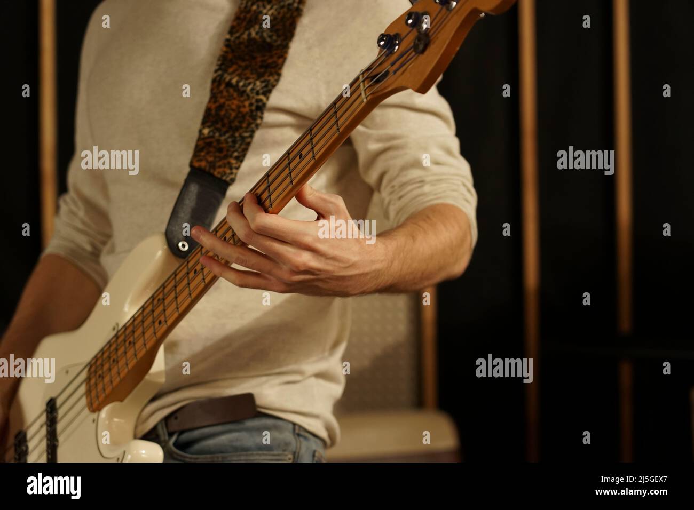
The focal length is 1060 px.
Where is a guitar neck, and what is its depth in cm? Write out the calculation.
Pixel: (197, 277)
Edge pixels: (89, 407), (375, 60)
Apparent size = sqrt((375 - 89)^2 + (407 - 60)^2) = 450 px
True size ≈ 54.2 cm
Distance = focal length * true size / apparent size = 1060 * 54.2 / 450 = 127.7 cm
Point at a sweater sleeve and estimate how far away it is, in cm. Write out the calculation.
Pixel: (83, 189)
Edge pixels: (83, 270), (92, 18)
Apparent size = sqrt((92 - 83)^2 + (270 - 18)^2) = 252 px
True size ≈ 38.2 cm
Distance = focal length * true size / apparent size = 1060 * 38.2 / 252 = 160.7 cm
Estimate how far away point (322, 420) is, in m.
1.398
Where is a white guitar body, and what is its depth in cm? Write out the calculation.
Pixel: (77, 355)
Edge pixels: (60, 461), (154, 236)
Apparent size = sqrt((154 - 60)^2 + (461 - 236)^2) = 244 px
True size ≈ 31.8 cm
Distance = focal length * true size / apparent size = 1060 * 31.8 / 244 = 138.1 cm
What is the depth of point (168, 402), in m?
1.377
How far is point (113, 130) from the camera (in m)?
1.485
